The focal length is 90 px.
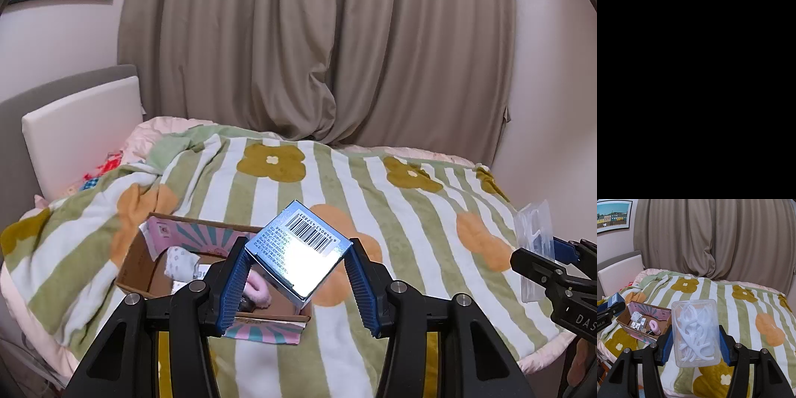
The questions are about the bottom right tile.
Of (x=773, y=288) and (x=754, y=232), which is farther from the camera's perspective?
(x=773, y=288)

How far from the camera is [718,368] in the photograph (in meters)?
0.29

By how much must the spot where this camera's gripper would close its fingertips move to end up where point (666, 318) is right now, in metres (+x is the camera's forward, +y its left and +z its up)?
(0.360, 0.161, -0.065)

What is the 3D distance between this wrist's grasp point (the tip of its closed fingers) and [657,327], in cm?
36.1

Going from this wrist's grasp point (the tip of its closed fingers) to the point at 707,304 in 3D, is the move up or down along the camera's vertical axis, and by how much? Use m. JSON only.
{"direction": "up", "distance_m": 0.035}

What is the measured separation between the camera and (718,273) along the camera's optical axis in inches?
38.99

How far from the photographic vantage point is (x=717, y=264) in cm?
96.2

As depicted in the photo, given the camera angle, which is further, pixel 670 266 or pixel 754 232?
pixel 670 266

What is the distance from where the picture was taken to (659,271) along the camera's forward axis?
1.07 meters

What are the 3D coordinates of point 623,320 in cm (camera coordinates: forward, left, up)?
(41.9, 43.5, -12.5)

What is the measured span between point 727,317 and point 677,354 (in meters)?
0.50

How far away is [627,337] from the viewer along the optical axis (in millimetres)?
382

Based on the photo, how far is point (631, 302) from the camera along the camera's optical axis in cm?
49.4

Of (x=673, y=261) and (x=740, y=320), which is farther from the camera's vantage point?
(x=673, y=261)

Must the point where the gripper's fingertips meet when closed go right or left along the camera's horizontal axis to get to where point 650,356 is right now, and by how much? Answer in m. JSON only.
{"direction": "left", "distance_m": 0.034}

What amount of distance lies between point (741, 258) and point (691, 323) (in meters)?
1.08

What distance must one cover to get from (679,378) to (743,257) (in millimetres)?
1183

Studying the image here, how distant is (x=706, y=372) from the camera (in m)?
0.27

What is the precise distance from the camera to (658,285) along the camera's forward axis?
0.80m

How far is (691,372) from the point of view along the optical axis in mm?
274

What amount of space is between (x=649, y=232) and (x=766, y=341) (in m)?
1.65

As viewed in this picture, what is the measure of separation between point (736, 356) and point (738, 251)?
1.07 meters

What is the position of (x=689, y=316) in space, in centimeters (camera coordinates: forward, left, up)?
(10.9, 0.9, -2.1)

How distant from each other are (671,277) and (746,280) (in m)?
0.90

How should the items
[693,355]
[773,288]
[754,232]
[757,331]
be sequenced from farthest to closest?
[773,288] → [754,232] → [757,331] → [693,355]

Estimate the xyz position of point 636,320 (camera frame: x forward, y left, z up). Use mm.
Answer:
(423, 327, -117)

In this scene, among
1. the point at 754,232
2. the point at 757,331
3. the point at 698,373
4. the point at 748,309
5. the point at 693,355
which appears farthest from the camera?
the point at 754,232
